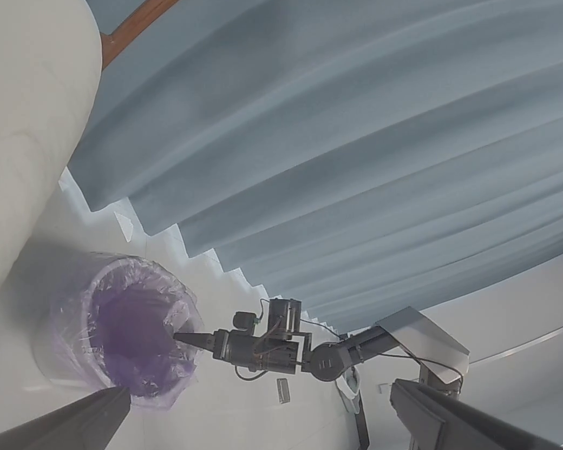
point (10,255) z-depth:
10 cm.
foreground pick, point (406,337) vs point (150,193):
Point (406,337).
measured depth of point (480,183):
86 cm.
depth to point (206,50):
45 cm.
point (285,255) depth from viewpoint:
114 cm.
